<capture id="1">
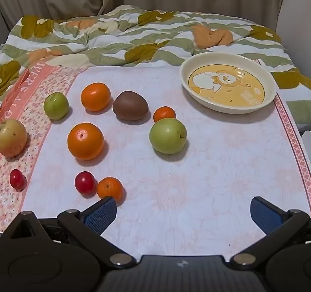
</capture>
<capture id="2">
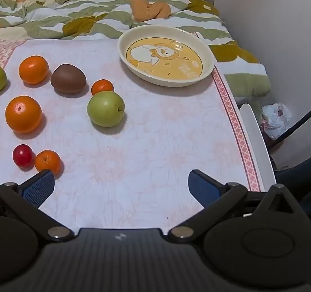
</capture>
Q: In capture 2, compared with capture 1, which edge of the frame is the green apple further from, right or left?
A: Right.
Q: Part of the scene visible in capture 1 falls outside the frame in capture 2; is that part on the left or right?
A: Left.
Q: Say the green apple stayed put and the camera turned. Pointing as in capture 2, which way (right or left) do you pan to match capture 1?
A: Left.
